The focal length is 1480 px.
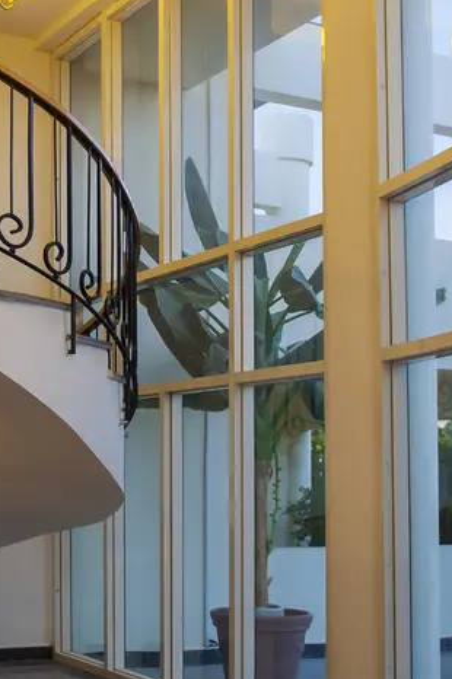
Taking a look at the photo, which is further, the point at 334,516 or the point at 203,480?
the point at 203,480

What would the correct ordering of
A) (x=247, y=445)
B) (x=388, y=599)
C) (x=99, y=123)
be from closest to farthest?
(x=388, y=599)
(x=247, y=445)
(x=99, y=123)

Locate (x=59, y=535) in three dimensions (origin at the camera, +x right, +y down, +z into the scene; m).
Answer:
(-1.27, 1.48, 11.42)

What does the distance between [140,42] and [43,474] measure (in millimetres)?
3854

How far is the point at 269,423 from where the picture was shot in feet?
27.7

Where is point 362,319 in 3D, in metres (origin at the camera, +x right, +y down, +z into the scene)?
(0.65, -0.10, 7.17)

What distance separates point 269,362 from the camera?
27.6 ft

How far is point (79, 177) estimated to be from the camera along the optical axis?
11315 millimetres

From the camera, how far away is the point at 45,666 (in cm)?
1102

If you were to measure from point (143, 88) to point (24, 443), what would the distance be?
145 inches

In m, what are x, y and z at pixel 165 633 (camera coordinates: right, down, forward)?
(-0.39, 1.83, 9.55)

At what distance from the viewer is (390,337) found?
7023 mm

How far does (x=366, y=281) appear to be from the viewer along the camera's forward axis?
7.16 metres

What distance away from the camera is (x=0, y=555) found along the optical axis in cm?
1131

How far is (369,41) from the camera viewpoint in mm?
7117

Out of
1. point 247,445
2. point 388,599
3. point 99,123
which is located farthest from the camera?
point 99,123

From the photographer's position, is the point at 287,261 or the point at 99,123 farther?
the point at 99,123

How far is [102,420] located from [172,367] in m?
1.96

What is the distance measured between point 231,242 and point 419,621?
268 centimetres

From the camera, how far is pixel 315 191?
311 inches

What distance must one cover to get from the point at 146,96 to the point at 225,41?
1404mm

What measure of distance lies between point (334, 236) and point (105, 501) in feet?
6.33
